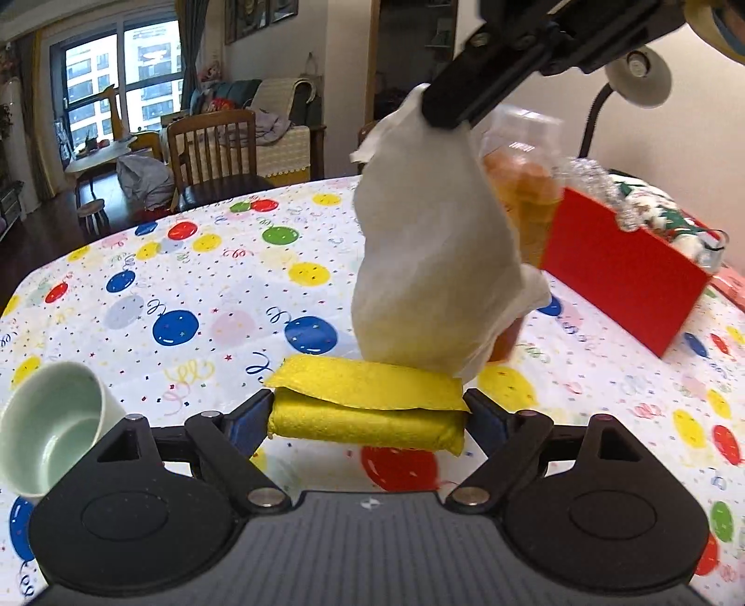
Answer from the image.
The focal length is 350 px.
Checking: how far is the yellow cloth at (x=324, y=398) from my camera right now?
roughly 12.3 cm
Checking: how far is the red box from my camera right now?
roughly 27.2 cm
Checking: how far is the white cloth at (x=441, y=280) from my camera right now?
roughly 12.3 cm
